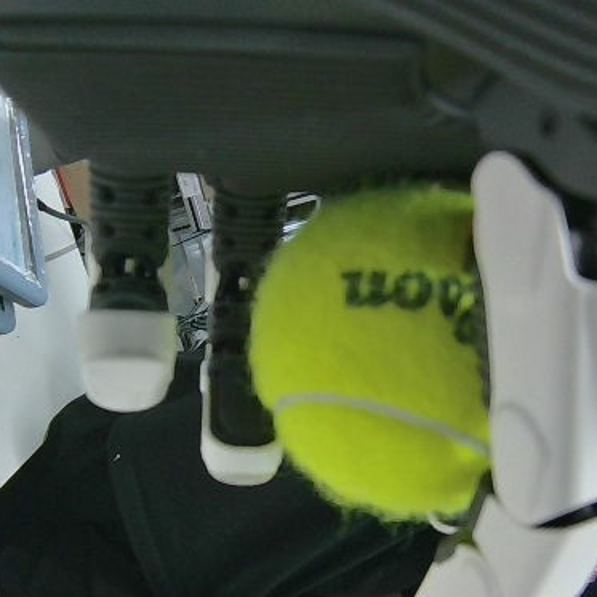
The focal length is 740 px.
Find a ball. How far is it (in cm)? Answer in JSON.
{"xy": [367, 343], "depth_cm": 12.6}
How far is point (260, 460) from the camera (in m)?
0.201
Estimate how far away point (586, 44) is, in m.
0.071
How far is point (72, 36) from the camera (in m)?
0.091
